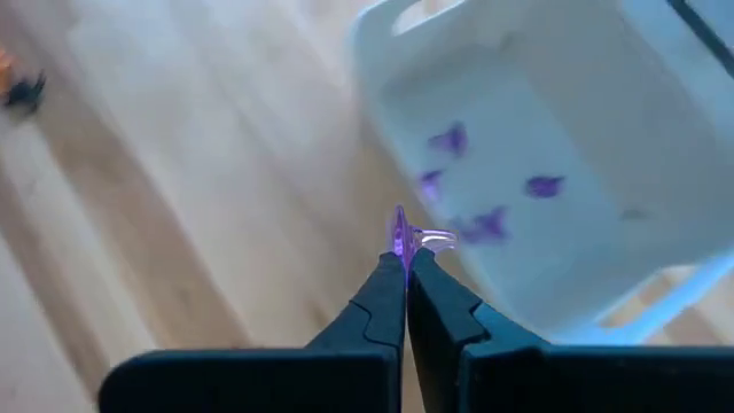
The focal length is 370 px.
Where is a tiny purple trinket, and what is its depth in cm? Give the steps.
Location: (544, 187)
Opposite edges: (525, 186), (562, 186)
Size in pixels = 562 - 525 = 37 px
True size ≈ 2.7 cm
Depth = focal length · true size / size in pixels = 370 · 2.7 / 37 = 27.0 cm
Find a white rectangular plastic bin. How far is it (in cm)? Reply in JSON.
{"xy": [536, 73], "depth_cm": 25.5}
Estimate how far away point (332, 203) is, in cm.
24.1
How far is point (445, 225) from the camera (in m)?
0.243
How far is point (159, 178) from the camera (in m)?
0.233
